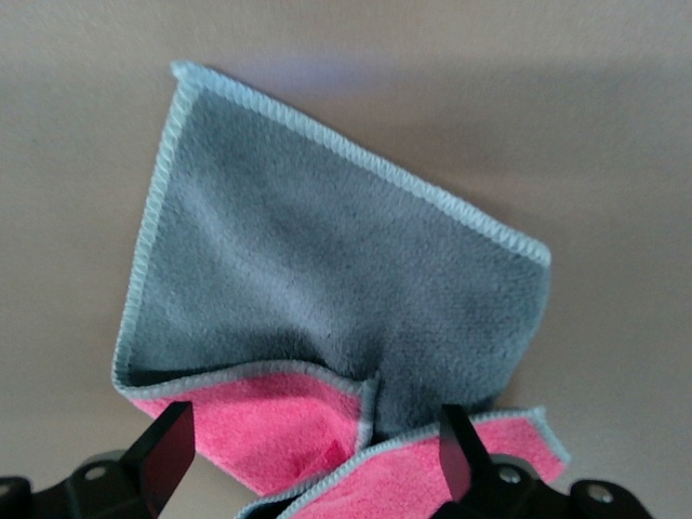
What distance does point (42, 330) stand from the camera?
0.168 metres

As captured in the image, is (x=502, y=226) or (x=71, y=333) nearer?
(x=502, y=226)

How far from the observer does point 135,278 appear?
155 millimetres

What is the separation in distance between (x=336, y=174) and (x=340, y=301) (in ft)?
0.153

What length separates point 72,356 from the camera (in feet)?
0.568

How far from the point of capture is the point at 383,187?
14.1 centimetres

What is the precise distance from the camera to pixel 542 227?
5.91 inches

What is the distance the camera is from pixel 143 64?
128 millimetres

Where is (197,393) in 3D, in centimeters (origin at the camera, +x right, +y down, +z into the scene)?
(-6.2, 5.4, 17.1)

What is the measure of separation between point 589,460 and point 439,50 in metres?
0.196

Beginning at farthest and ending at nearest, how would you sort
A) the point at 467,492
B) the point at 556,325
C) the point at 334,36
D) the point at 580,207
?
the point at 556,325
the point at 580,207
the point at 334,36
the point at 467,492

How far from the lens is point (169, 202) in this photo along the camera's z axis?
144 mm

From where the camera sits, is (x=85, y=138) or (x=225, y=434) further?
(x=225, y=434)

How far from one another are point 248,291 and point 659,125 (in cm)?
15.2

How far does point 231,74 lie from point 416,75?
0.188 ft

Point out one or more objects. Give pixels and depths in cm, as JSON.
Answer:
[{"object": "towel", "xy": [323, 313], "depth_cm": 15.9}]

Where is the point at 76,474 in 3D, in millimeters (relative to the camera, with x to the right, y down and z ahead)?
(-67, 52, 102)

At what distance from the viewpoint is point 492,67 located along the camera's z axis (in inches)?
5.05
